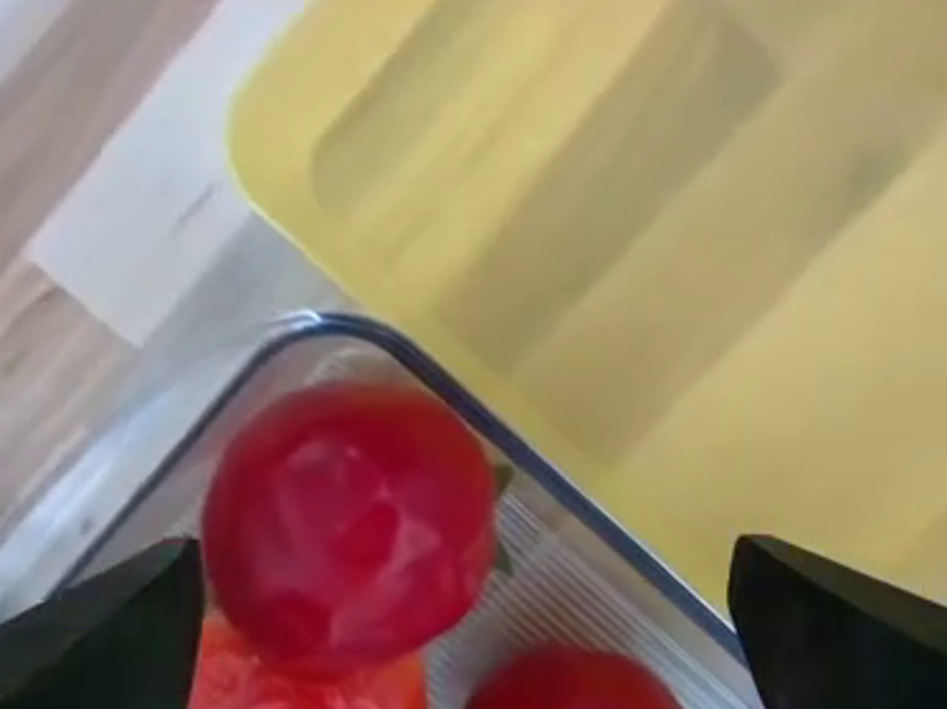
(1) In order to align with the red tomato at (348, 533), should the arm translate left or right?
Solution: Left.
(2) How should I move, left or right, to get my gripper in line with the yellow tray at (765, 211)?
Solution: Right.
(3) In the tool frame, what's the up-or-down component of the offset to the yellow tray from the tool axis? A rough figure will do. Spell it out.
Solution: Thirty-six millimetres up.
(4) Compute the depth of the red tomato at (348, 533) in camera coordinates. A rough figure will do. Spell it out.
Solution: One hundred sixty-seven millimetres.
